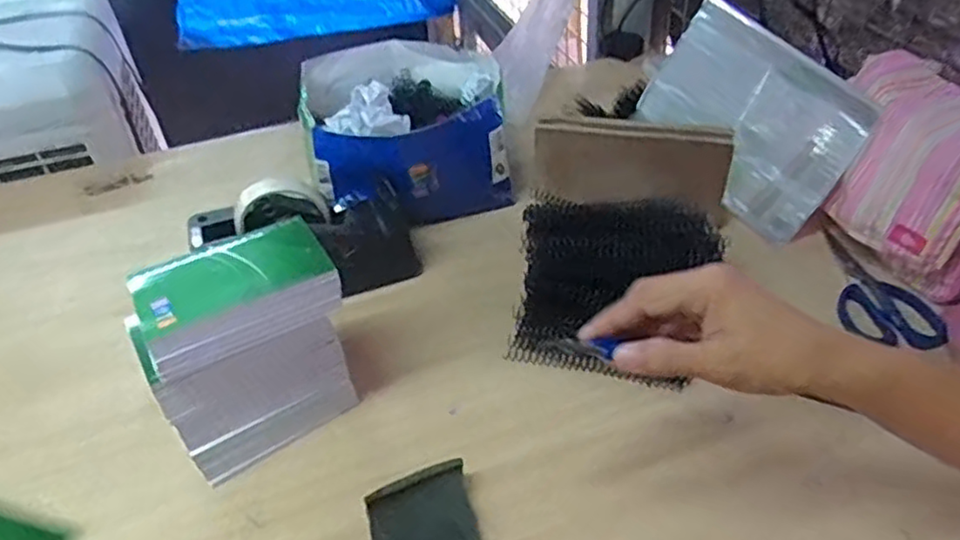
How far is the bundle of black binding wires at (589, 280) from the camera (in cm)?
61.7
